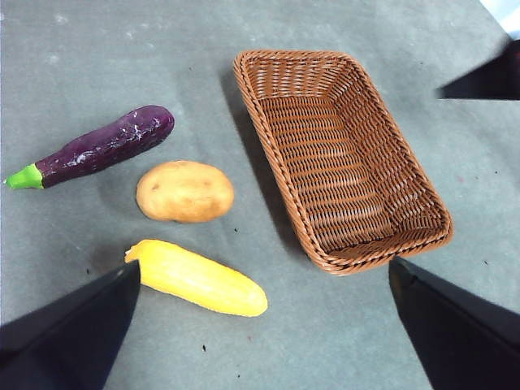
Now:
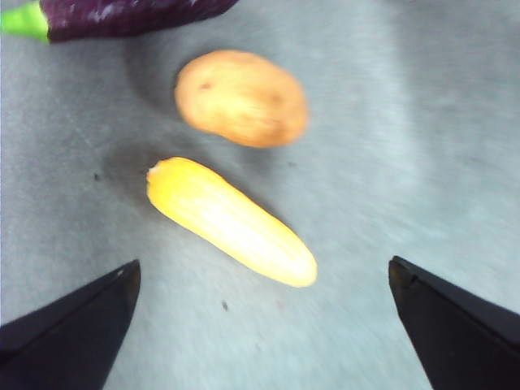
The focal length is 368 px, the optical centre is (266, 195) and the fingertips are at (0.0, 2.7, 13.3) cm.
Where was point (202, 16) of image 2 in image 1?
[148, 146]
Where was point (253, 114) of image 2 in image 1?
[192, 197]
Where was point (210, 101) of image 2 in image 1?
[161, 196]
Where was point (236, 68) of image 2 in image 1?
[174, 170]
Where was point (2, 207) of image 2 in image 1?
[20, 307]
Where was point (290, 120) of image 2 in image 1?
[220, 195]
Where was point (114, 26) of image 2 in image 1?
[87, 166]
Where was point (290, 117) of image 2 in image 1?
[220, 193]
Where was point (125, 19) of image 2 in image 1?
[93, 160]
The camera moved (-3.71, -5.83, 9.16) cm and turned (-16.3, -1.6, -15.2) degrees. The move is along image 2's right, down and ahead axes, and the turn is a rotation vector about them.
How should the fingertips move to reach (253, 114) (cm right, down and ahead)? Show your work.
In image 1: (192, 197)
Lens distortion: small
Without the rotation = (192, 197) rotated by (16.3, 1.6, 15.2) degrees = (216, 72)
Parallax in y = 72 - 114 = -42 px
Pixels from centre = 72 - 195 = -123 px
Depth = (focal length * move down - pixels from centre * move ahead) / parallax = (368 * (-5.83) - (-123) * 9.16) / (-42) = (-2145.44 - (-1126.68)) / (-42) = -1018.76 / (-42) = 24.3 cm
Right of the camera = (x - centre x) * depth / focal length = (253 - 266) * 24.3 / 368 = -0.9 cm
Down from the camera = (y - centre y) * depth / focal length = (114 - 195) * 24.3 / 368 = -5.3 cm
From the fingertips = (right, down, depth) - fingertips = (-0.9, -5.3, 24.3) - (0.0, 2.7, 13.3) = (-0.9, -8.0, 11.0) cm
Between the fingers? no
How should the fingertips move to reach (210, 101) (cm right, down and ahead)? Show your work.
In image 1: (161, 196)
Lens distortion: small
Without the rotation = (161, 196) rotated by (16.3, 1.6, 15.2) degrees = (185, 62)
Parallax in y = 62 - 101 = -39 px
Pixels from centre = 62 - 195 = -133 px
Depth = (focal length * move down - pixels from centre * move ahead) / parallax = (368 * (-5.83) - (-133) * 9.16) / (-39) = (-2145.44 - (-1218.28)) / (-39) = -927.16 / (-39) = 23.8 cm
Right of the camera = (x - centre x) * depth / focal length = (210 - 266) * 23.8 / 368 = -3.6 cm
Down from the camera = (y - centre y) * depth / focal length = (101 - 195) * 23.8 / 368 = -6.1 cm
From the fingertips = (right, down, depth) - fingertips = (-3.6, -6.1, 23.8) - (0.0, 2.7, 13.3) = (-3.6, -8.8, 10.5) cm
Between the fingers? no
